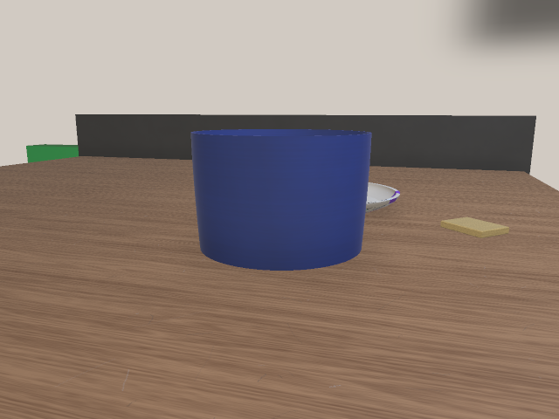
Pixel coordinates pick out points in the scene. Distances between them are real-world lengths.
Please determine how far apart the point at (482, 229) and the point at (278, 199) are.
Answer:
9.4 inches
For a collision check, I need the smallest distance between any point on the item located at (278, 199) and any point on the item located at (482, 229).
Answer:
4.4 inches
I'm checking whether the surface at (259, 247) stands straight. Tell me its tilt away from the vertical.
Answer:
4°
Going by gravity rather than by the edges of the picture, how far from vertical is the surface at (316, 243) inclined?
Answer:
4°
